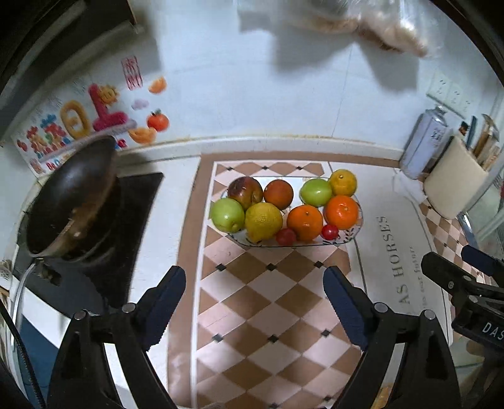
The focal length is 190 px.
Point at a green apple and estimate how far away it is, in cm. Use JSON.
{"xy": [227, 215], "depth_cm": 28.2}
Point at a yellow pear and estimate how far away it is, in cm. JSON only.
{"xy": [263, 221], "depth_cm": 28.8}
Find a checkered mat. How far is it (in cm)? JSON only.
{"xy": [258, 302], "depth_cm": 27.7}
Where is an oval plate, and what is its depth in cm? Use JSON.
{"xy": [357, 226], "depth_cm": 31.8}
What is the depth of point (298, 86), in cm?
33.9
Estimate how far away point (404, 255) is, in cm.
30.4
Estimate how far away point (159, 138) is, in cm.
44.1
